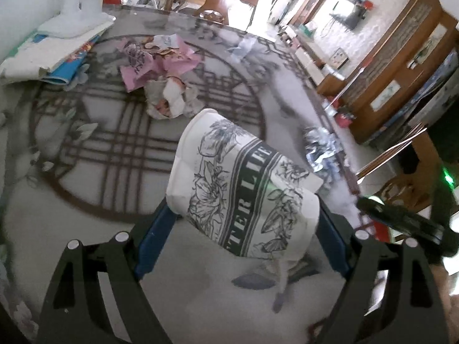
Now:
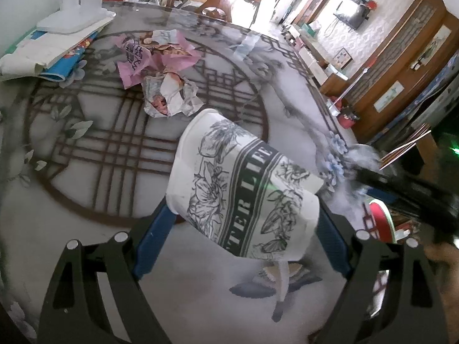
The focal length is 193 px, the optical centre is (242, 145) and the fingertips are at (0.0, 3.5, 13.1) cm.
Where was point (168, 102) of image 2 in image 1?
[170, 105]
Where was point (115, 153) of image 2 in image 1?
[120, 154]
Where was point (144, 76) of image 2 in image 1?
[146, 79]
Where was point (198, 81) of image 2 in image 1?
[198, 83]
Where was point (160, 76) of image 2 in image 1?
[163, 80]
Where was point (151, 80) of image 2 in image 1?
[154, 84]
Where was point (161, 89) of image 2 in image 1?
[163, 93]
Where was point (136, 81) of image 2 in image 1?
[139, 84]
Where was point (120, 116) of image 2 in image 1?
[124, 118]
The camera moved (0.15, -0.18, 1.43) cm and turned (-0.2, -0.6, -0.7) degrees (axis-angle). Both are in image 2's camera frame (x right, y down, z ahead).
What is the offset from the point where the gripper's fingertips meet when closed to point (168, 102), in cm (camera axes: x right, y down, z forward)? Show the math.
Same point in image 1: (170, 105)
Lens distortion: small
Without the rotation = (170, 105) rotated by (0.2, 0.6, 0.7) degrees = (173, 104)
Shift in x = 173 - 168 = 5 px, too small to triangulate
Depth ~ 19.6 cm
Right of the camera ~ -8.1 cm
Down from the camera ~ -4.7 cm
From the fingertips = (right, down, depth) - fingertips = (-8.1, -4.7, 19.6) - (0.0, 3.5, 13.1) = (-8.1, -8.2, 6.5) cm
Between the fingers? no
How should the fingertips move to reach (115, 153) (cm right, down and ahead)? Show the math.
Same point in image 1: (120, 154)
Lens distortion: too large to triangulate
Depth ~ 18.9 cm
Right of the camera ~ -14.9 cm
Down from the camera ~ 1.0 cm
From the fingertips = (right, down, depth) - fingertips = (-14.9, 1.0, 18.9) - (0.0, 3.5, 13.1) = (-14.9, -2.5, 5.8) cm
Between the fingers? no
